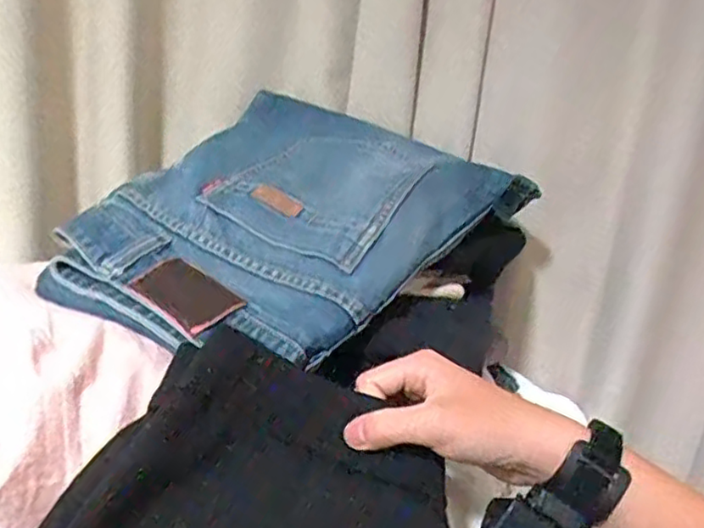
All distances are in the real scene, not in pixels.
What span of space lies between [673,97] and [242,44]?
0.491 m

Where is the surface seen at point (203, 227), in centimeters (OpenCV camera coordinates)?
(-12.5, -3.1, 56.6)

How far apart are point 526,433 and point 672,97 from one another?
0.316 metres

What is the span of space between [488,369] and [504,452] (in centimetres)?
33.2

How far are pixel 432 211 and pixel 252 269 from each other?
0.514ft

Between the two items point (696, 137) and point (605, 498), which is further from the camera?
point (696, 137)

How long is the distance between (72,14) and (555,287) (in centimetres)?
67.0

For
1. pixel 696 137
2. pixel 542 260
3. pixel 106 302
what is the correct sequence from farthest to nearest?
1. pixel 542 260
2. pixel 696 137
3. pixel 106 302

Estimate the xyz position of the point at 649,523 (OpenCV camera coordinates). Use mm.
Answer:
(170, 148, 385)

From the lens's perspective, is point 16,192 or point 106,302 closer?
point 106,302

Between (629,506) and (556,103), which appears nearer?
(629,506)

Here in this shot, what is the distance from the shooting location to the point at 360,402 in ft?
1.388

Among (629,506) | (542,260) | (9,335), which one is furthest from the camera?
(542,260)

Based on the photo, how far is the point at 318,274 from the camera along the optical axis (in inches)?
20.19

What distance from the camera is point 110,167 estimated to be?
864mm

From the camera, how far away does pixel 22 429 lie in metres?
0.381

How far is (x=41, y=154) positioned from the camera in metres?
0.859

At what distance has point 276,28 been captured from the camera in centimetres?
77.7

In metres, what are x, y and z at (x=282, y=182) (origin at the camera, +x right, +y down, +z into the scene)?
(-0.061, -0.072, 0.596)

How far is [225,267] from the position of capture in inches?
20.98

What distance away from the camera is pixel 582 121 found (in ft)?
2.096

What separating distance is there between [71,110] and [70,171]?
7.9 cm

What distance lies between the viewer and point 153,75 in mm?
814
